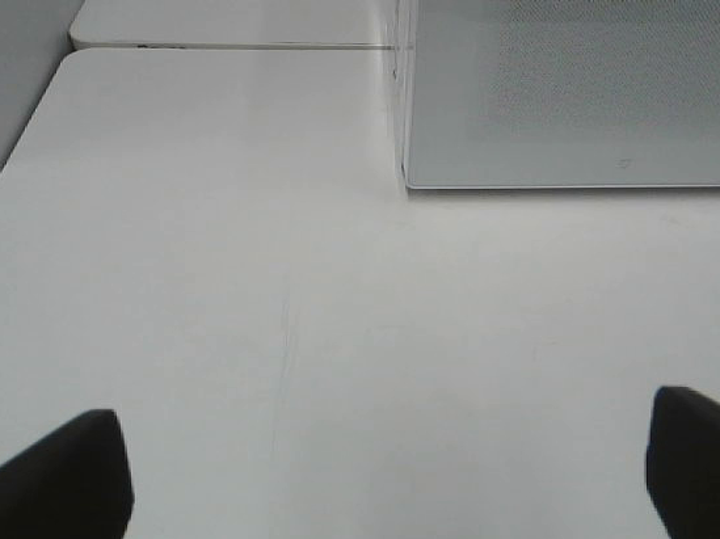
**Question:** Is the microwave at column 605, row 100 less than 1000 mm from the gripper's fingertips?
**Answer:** yes

